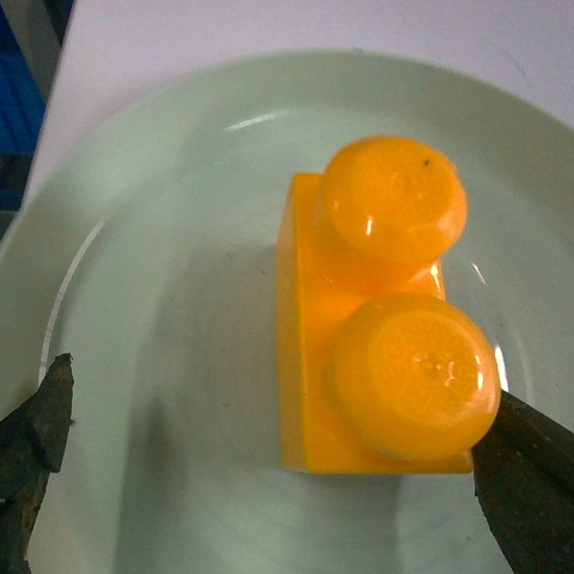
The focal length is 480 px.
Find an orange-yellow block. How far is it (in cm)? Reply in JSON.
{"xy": [395, 391], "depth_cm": 7.4}
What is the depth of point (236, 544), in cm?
11.5
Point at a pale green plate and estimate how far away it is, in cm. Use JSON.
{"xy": [134, 268], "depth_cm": 14.0}
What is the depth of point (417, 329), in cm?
7.6
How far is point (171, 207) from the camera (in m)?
0.15
